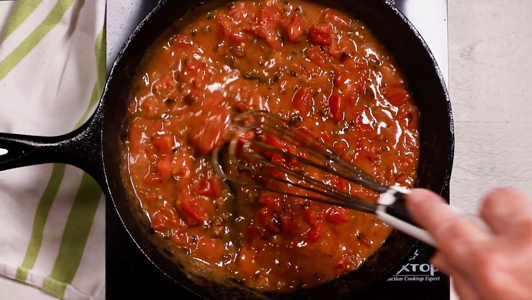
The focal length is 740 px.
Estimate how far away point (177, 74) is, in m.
0.594
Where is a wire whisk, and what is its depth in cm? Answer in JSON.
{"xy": [303, 170], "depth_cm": 58.5}
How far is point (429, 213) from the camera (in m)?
0.405
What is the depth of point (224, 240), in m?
0.595
